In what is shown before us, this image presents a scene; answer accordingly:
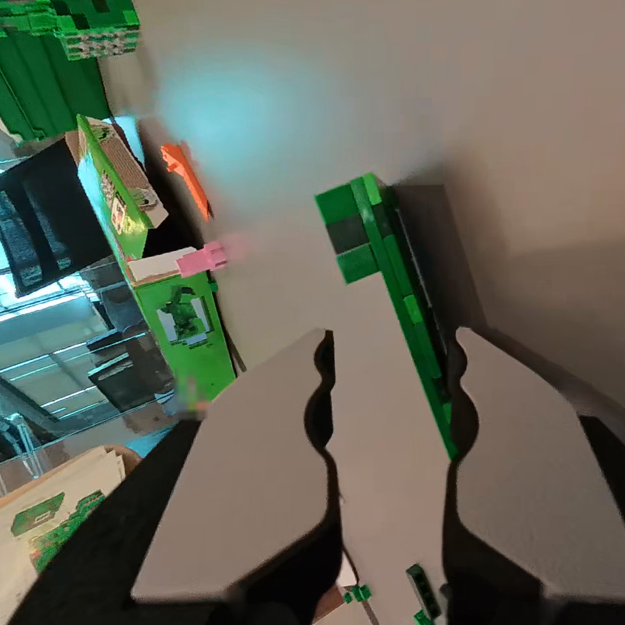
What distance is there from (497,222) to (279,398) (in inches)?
2.60

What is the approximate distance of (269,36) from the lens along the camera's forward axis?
0.19m

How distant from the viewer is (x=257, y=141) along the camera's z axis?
0.809 ft

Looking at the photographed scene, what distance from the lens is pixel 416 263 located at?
148 millimetres

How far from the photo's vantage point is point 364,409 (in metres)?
0.25

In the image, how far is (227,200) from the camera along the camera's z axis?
1.137 feet

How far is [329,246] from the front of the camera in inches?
8.25

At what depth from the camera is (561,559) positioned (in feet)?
0.19

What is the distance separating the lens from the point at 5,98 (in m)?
0.66

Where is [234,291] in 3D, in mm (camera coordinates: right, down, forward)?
(-66, -16, 449)

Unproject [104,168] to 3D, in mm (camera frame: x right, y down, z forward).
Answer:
(-206, -143, 545)

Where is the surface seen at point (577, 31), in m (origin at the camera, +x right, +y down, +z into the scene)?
(0.045, -0.047, 0.077)

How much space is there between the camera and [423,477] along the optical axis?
8.07 inches
